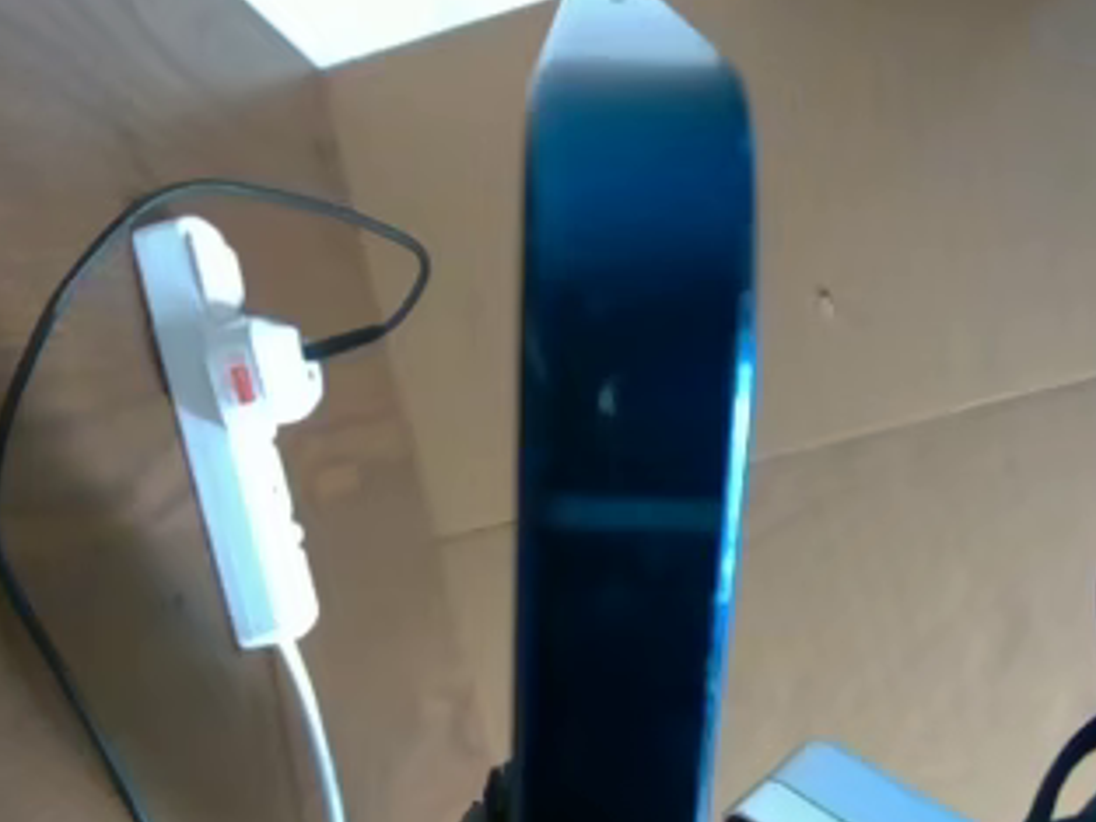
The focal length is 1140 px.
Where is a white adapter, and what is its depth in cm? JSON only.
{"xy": [243, 376], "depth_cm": 52.1}
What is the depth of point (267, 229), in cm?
73.8
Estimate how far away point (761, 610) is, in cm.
93.7
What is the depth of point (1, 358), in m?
0.41
